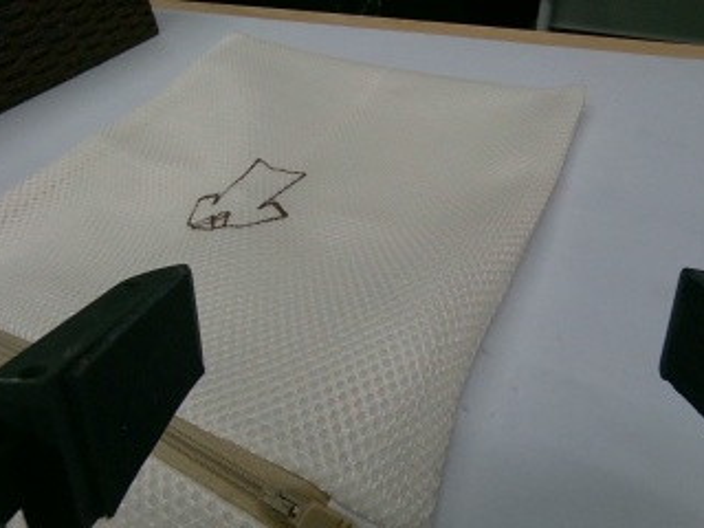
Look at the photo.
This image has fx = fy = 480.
For this image, determine the depth of pixel (456, 192). Give it in cm. 26.1
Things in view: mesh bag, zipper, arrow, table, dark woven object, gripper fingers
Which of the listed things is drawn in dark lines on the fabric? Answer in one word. Arrow
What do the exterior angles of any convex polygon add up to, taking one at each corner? 360 degrees
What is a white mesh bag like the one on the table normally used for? Holding delicate laundry in the wash
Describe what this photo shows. A white mesh bag with a beige zipper lies flat on a pale table, with an outlined arrow drawn on it. Two dark gripper fingers show at the left and right of the view. Part of a dark brown woven object is in the top left corner.
What distance separates pixel (474, 478) from the camera, in cm? 15.7
What's the range from the camera to pixel (375, 355), in cm? 19.1
Is the drawn arrow at (249, 199) more than 20 cm from where the picture was taken? Yes
